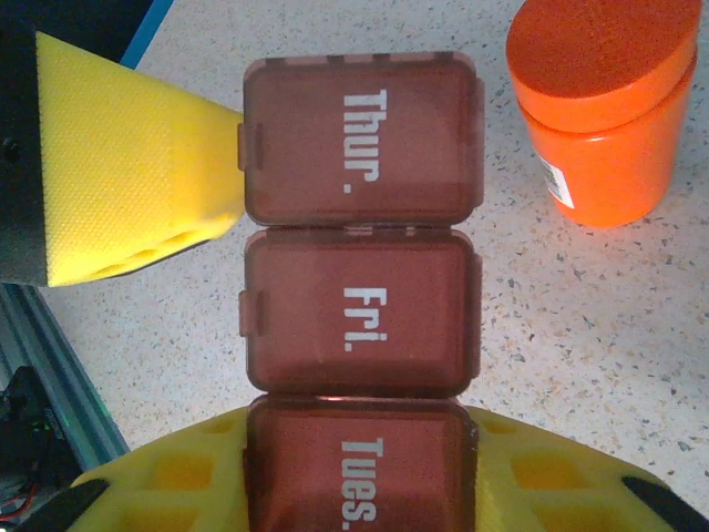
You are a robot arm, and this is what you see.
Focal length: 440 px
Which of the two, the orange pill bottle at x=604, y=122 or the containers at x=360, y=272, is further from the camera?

My answer is the orange pill bottle.

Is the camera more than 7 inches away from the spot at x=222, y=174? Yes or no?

No.

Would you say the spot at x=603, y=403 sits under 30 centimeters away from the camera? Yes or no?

Yes.

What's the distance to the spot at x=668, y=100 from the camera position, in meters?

About 0.128 meters from the camera.

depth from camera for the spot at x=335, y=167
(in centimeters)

Close to 7.1 centimeters.

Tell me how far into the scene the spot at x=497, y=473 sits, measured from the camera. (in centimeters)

6.4 centimeters.

